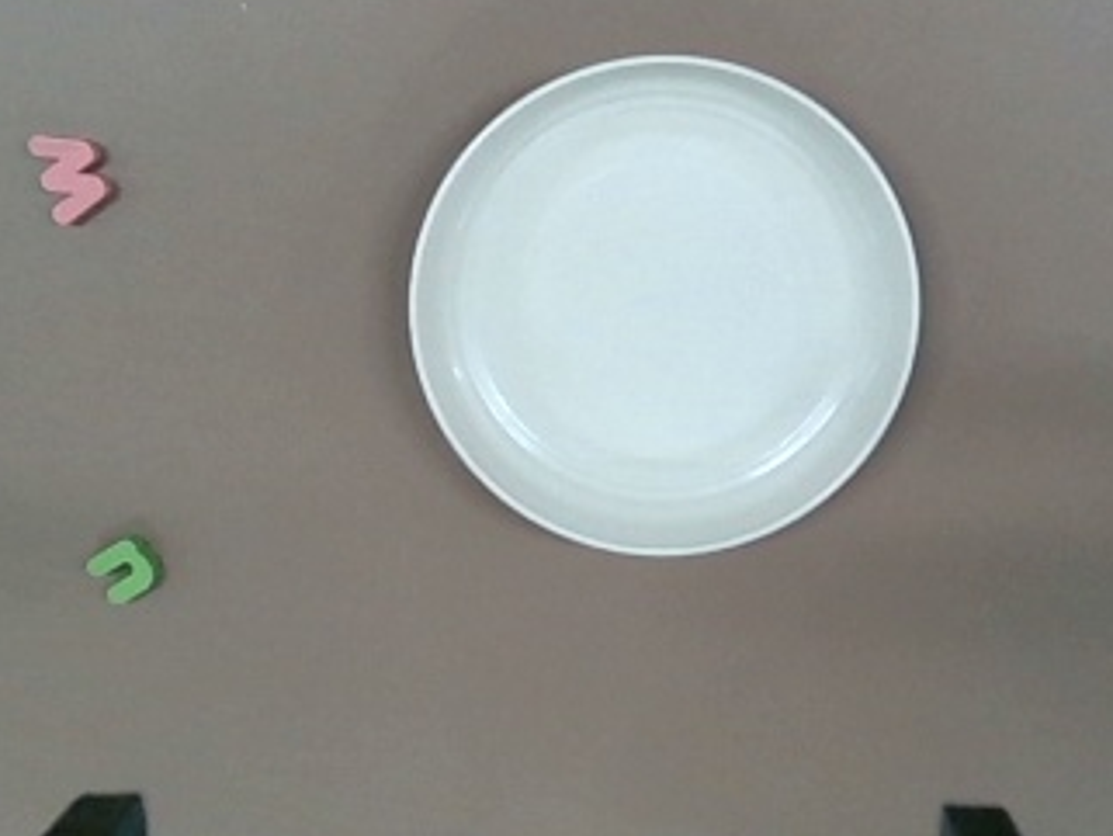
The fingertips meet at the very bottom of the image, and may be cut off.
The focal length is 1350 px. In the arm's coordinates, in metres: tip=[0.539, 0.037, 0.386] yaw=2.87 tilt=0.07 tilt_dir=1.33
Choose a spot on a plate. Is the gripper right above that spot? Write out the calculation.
Plate: pixel (660, 268)
Where the gripper would land: (603, 312)
Gap right in the picture: about 0.022 m
Gap up in the picture: about 0.018 m
Picture right, in the arm's axes = (cos(yaw), sin(yaw)) = (cos(2.87), sin(2.87)) = (-0.963, 0.268)
Picture up, in the arm's axes = (-sin(yaw), cos(yaw)) = (-0.268, -0.963)
Move = gap right * picture right + gap up * picture up = 0.022 * (-0.963, 0.268) + 0.018 * (-0.268, -0.963) = (-0.026, -0.011) m
Target = tip + move = (0.539, 0.037) + (-0.026, -0.011) = (0.513, 0.026) m
Length of the move = sqrt((-0.026)^2 + (-0.011)^2) = 0.028 m
Lined up (within 0.02 m)? 0.028 >= 0.02, so no
